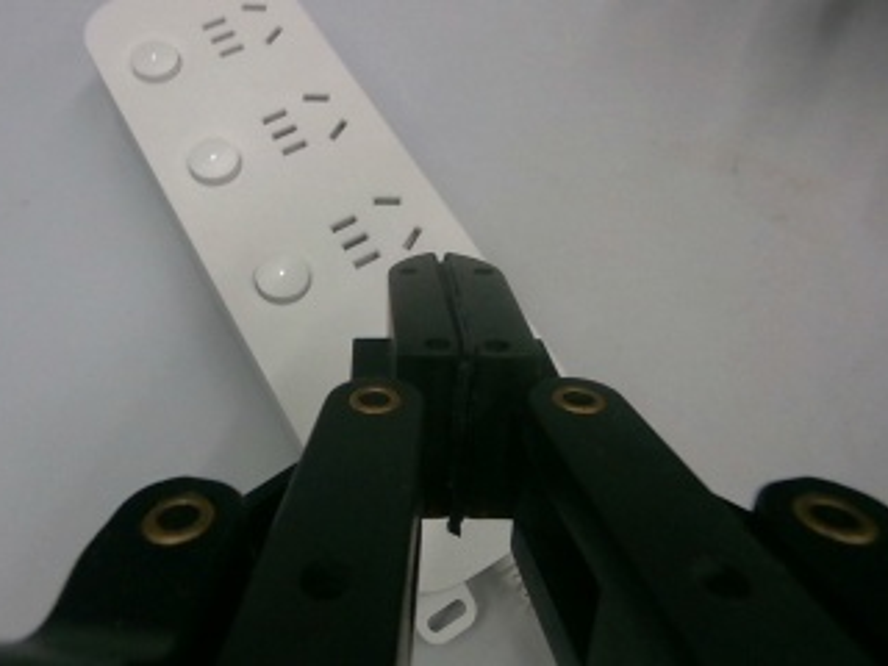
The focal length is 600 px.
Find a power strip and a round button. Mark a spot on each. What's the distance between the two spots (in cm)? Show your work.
Power strip: pixel (303, 201), depth ≈ 16.9 cm
Round button: pixel (284, 273), depth ≈ 15.9 cm
Difference in the image plane ≈ 2.2 cm
Depth difference = 16.9 - 15.9 = 1.0 cm
Straight-line distance = sqrt(difference in the image plane^2 + depth difference^2) = sqrt(2.2^2 + 1.0^2) = 2.4 cm
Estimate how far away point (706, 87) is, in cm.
23.6
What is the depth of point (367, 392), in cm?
7.9
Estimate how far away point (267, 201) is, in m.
0.169
